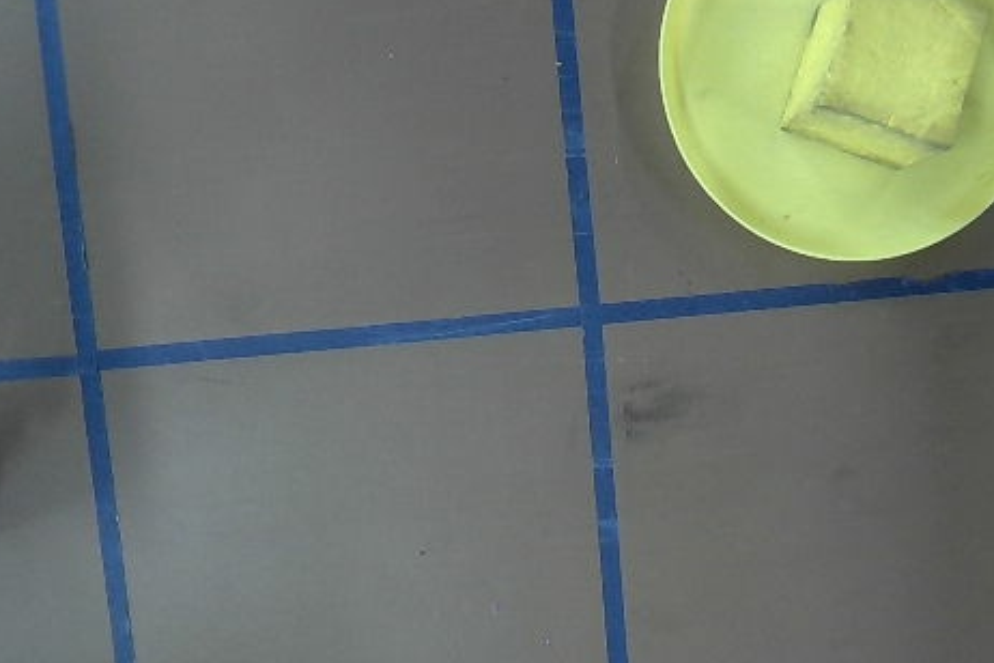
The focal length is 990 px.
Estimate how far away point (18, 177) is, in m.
0.472
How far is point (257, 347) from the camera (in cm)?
48.2
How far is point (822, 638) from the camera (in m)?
0.504
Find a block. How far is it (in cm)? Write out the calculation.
Location: (891, 48)
Endpoints: (808, 44), (965, 97)
Size in the image = sqrt((965 - 808)^2 + (97 - 44)^2) = 166 px
Actual size: about 7.3 cm
Depth = focal length * actual size / size in the image = 990 * 7.3 / 166 = 43.5 cm
